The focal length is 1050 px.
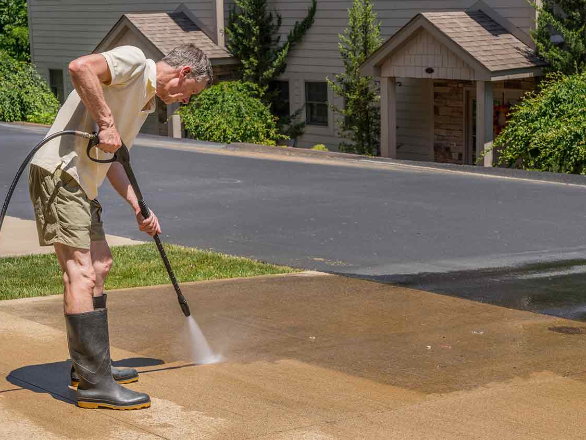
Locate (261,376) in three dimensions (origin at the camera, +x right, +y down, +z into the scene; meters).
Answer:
(-0.18, 0.88, 5.88)

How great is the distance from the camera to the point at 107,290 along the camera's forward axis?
8.43m

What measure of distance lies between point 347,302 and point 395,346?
142 centimetres

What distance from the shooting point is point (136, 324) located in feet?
23.5

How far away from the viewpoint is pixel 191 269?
30.9 ft

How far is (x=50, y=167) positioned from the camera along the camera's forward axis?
16.9 ft

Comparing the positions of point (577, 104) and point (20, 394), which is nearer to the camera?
point (20, 394)

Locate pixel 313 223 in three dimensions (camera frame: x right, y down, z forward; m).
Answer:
(0.24, 0.05, 12.55)

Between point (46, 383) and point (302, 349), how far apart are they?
167 cm

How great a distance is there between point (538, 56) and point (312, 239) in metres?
10.5

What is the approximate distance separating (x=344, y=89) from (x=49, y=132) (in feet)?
61.7

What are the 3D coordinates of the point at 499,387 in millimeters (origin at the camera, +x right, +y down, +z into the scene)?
(1131, 916, 5741)

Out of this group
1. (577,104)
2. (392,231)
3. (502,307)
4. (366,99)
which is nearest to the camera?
(502,307)

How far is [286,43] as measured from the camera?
83.1ft

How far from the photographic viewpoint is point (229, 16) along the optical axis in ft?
87.2

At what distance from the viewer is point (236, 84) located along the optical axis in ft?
83.7

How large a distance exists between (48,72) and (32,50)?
978 millimetres

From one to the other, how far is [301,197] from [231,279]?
19.7 ft

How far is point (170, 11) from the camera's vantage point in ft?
94.4

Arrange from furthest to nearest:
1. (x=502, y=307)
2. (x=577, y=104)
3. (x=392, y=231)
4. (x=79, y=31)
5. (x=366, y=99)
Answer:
(x=79, y=31) > (x=366, y=99) > (x=577, y=104) > (x=392, y=231) > (x=502, y=307)

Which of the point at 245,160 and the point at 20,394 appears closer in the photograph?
the point at 20,394

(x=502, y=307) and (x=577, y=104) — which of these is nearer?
(x=502, y=307)

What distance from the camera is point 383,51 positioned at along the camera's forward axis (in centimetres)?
2135
